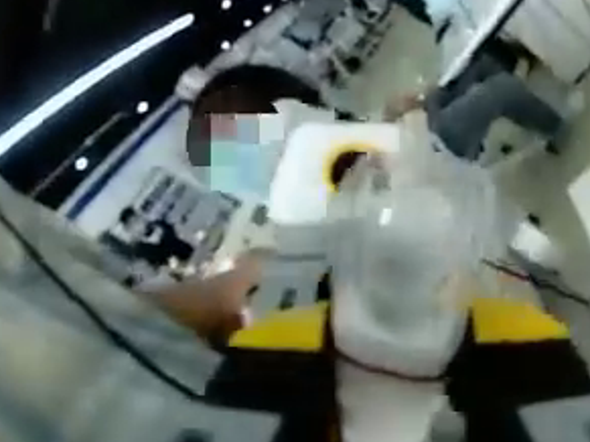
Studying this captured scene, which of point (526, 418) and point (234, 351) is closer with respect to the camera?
point (526, 418)

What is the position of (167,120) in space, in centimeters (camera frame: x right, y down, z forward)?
(-166.0, -117.7, 515.8)

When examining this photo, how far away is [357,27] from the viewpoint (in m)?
5.606

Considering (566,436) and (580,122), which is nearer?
(566,436)

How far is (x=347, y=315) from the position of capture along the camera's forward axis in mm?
98

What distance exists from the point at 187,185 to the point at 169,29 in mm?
1759

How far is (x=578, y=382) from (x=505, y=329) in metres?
0.027

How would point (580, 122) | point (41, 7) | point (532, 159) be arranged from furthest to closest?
1. point (41, 7)
2. point (532, 159)
3. point (580, 122)

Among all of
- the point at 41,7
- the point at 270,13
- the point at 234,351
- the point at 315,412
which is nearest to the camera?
the point at 315,412

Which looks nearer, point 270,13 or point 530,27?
point 530,27

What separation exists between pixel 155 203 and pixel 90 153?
1100mm

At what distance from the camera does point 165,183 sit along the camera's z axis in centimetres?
483.7

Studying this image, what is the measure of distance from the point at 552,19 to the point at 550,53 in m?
0.158

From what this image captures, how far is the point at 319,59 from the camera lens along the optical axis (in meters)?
5.757

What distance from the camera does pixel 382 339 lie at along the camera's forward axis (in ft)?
0.320

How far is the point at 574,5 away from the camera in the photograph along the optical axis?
1278 millimetres

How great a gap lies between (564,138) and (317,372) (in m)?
1.753

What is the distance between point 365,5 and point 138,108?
3.531 m

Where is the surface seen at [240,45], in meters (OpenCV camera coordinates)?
(-0.871, -2.467, 5.770)

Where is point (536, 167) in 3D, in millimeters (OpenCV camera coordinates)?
(983, -190, 1538)

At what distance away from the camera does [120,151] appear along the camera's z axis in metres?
4.929

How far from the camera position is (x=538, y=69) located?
181.4 cm

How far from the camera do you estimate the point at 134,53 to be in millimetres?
3880
